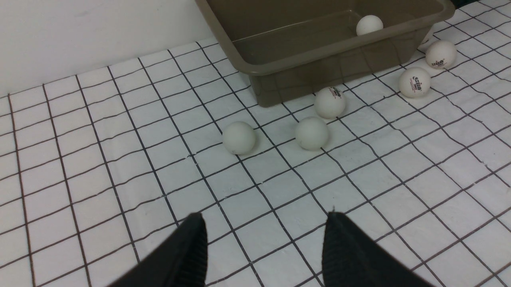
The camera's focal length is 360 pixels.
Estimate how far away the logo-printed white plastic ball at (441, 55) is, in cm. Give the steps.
True size ≈ 3.9 cm
Edge pixels: (441, 40), (441, 68)
Size in the image = 68 - 40 = 28 px
Depth = focal length × true size / size in the image = 360 × 3.9 / 28 = 50.1 cm
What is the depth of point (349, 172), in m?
0.417
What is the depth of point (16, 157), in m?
0.452
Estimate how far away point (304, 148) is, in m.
0.443
